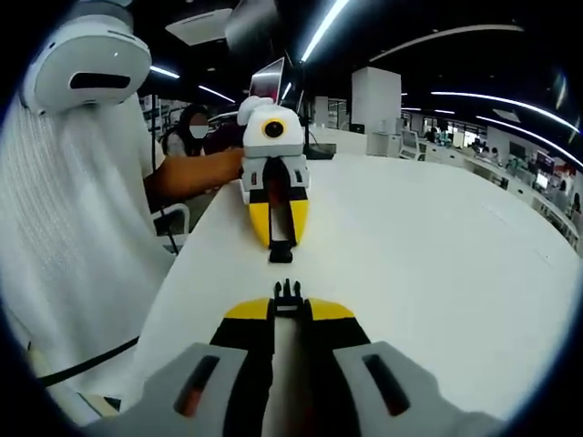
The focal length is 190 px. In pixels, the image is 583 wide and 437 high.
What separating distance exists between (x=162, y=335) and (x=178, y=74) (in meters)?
5.99

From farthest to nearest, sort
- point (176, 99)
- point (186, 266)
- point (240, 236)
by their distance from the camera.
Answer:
point (176, 99) → point (240, 236) → point (186, 266)

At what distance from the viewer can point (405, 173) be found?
1.551 ft

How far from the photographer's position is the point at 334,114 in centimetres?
558.2

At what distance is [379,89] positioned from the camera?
3.77 m

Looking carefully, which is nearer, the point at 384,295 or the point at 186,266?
the point at 384,295

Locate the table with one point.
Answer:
(437, 246)

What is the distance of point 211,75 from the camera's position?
415.3 cm

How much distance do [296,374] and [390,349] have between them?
0.06m

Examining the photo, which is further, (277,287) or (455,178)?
(455,178)

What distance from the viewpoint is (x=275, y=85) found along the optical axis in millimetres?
687

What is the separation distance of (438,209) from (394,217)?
0.11 m

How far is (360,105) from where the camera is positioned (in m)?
4.33

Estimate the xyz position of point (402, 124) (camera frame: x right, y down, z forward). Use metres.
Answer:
(2.380, -2.013, 3.281)

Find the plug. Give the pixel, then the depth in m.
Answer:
(288,293), 0.136 m

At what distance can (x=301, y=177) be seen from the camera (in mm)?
225

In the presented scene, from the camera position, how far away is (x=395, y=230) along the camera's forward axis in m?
0.21

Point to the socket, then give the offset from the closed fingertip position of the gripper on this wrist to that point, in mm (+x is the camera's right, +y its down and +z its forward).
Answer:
(281, 252), offset (-20, -24, 47)

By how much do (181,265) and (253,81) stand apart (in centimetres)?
107.2

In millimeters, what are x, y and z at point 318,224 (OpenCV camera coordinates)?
(33, 8, 232)
